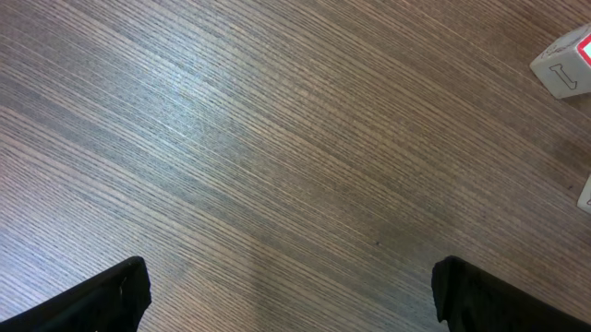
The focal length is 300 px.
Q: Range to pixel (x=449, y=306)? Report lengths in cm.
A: That's 9.0 centimetres.
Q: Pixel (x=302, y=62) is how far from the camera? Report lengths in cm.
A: 19.1 centimetres.
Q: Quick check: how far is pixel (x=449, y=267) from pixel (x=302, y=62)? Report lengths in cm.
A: Around 14.7 centimetres.
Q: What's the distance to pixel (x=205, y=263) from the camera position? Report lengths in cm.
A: It's roughly 18.8 centimetres from the lens.
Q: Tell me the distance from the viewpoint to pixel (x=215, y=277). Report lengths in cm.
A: Estimated at 18.9 centimetres.
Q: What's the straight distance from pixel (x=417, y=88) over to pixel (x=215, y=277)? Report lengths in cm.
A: They're about 17.7 centimetres apart.
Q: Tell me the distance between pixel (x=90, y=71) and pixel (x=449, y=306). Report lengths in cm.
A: About 22.4 centimetres, straight-line.
